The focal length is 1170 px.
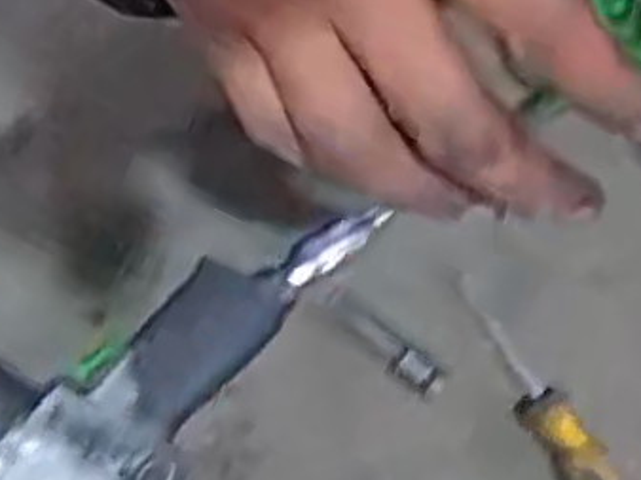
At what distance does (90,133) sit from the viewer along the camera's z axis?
0.672 m

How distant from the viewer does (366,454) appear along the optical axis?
632 mm

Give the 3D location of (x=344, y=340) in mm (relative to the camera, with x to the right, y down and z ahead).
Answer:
(13, 55, 646)

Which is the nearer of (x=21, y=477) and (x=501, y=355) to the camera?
(x=21, y=477)

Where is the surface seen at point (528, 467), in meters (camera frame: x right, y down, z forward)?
(0.110, 0.121, 0.631)

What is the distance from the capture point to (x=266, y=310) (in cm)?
61.8

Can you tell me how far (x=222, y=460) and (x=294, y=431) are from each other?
41 mm

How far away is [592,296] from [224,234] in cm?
20.9

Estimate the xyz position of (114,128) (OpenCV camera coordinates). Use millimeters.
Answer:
(-118, -64, 673)

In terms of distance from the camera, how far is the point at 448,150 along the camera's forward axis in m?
0.264

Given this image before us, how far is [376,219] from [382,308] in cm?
5.3

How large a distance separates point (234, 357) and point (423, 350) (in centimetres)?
10.7

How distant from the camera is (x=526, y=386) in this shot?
64.4cm

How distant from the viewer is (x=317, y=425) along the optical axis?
25.06 inches

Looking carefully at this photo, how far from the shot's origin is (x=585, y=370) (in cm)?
64.5

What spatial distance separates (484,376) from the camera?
64.4cm

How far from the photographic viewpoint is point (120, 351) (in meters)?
0.619

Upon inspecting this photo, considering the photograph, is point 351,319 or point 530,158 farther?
point 351,319

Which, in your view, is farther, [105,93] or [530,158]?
[105,93]

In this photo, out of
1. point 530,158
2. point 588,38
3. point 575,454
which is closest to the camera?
point 588,38

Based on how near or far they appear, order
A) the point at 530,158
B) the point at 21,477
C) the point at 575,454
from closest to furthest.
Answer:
the point at 530,158, the point at 21,477, the point at 575,454

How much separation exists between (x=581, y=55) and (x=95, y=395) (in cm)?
39.4

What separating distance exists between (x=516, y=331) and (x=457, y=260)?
5.0 cm
